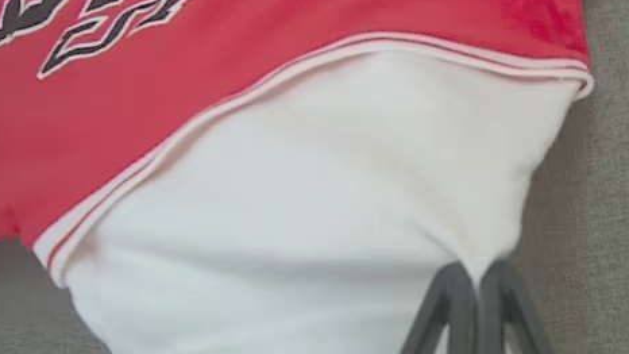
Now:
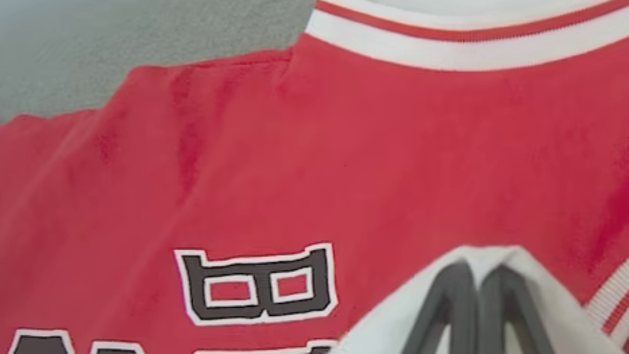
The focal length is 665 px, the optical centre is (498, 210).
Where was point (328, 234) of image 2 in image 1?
out of view
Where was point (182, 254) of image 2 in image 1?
out of view
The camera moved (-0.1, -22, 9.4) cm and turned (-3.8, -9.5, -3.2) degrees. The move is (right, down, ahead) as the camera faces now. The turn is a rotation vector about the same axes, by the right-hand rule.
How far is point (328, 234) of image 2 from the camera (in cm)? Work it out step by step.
Match in image 1: out of view, so can't triangulate
Estimated depth ≈ 20.5 cm
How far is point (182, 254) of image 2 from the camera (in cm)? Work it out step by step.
Match in image 1: out of view, so can't triangulate
Estimated depth ≈ 22.6 cm
